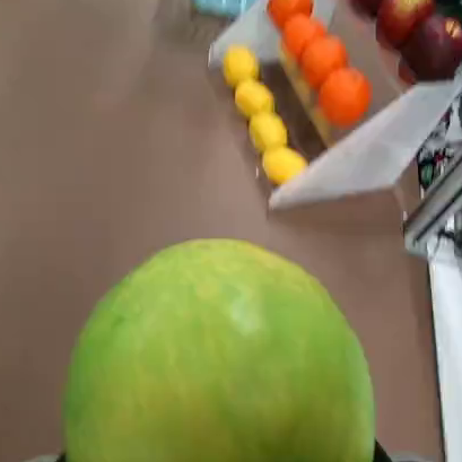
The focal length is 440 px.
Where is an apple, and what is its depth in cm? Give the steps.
Pixel: (434, 50)
Endpoints: (412, 32), (458, 65)
Apparent span = sqrt((458 - 412)^2 + (65 - 32)^2) = 57 px
True span ≈ 7.4 cm
Depth = focal length * true span / apparent span = 440 * 7.4 / 57 = 57.1 cm
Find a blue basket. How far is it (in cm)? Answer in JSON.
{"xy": [226, 1], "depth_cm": 86.8}
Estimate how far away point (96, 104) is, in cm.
70.7
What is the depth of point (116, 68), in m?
0.758
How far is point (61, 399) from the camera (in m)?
0.485
